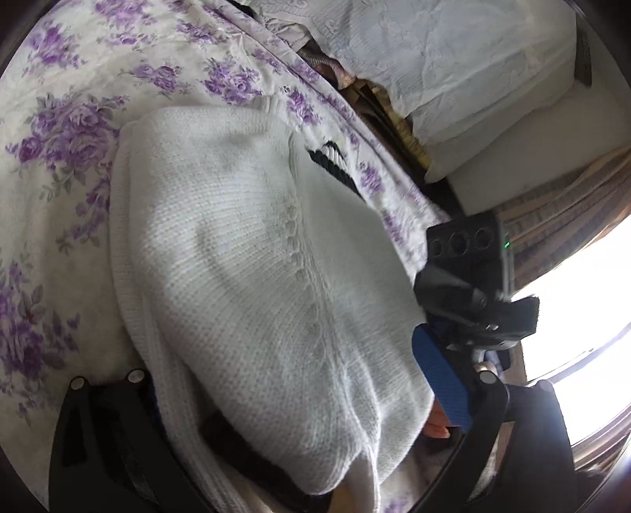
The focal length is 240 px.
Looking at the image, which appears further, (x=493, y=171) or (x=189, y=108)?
(x=493, y=171)

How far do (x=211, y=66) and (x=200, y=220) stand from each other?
19.3cm

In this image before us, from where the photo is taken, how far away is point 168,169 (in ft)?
0.23

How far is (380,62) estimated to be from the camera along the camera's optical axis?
37.1 centimetres

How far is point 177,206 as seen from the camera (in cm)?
6.7

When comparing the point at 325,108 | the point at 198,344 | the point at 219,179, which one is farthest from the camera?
the point at 325,108

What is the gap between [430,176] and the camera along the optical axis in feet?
2.65

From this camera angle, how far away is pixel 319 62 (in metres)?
0.38

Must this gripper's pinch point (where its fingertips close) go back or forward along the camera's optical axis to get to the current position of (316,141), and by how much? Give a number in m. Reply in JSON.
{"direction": "forward", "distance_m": 0.137}

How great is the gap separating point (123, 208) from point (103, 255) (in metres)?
0.02

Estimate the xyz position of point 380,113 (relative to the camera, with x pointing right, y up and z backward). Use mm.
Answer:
(173, 373, -524)

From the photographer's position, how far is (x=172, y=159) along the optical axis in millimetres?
71

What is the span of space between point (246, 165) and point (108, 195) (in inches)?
2.59

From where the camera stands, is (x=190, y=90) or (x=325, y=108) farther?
(x=325, y=108)

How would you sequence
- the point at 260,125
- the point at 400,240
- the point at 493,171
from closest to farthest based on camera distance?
1. the point at 260,125
2. the point at 400,240
3. the point at 493,171

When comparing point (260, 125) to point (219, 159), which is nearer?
point (219, 159)

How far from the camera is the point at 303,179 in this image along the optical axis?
12.8 cm

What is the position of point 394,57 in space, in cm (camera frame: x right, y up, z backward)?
(17.3, 42.5, -35.7)

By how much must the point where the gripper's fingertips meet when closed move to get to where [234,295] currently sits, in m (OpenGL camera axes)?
(-0.024, 0.024, 0.058)

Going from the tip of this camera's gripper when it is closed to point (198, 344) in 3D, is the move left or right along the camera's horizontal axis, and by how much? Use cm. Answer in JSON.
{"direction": "left", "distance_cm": 3.1}

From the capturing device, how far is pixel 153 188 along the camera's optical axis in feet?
0.21

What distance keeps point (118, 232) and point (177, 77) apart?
0.483 ft

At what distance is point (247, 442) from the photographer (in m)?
0.05

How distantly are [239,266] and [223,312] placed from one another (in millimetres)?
19

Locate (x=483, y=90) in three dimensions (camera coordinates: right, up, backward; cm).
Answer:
(48.5, 48.1, -43.0)

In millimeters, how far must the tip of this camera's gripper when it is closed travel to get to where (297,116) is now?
228

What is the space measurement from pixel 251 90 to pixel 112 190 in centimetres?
18.7
